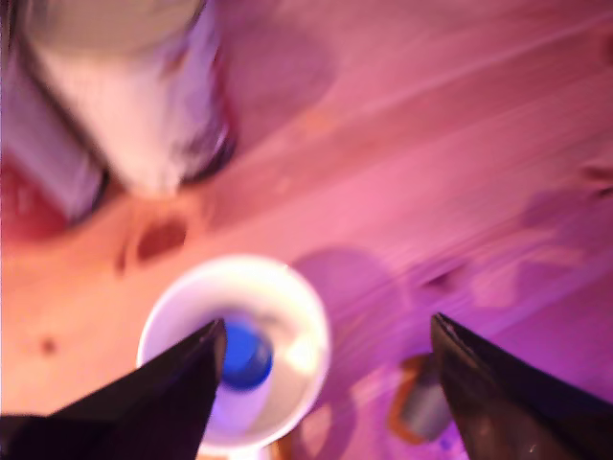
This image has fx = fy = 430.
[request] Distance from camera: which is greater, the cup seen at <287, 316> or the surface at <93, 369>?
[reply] the surface at <93, 369>
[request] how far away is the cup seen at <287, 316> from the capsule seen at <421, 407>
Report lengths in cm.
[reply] 10 cm
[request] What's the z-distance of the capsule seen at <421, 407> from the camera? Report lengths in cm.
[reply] 24 cm
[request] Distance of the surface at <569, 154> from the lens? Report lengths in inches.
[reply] 13 in
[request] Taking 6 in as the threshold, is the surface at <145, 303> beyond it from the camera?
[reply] yes
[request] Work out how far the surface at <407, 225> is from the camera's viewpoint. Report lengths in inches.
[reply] 12 in
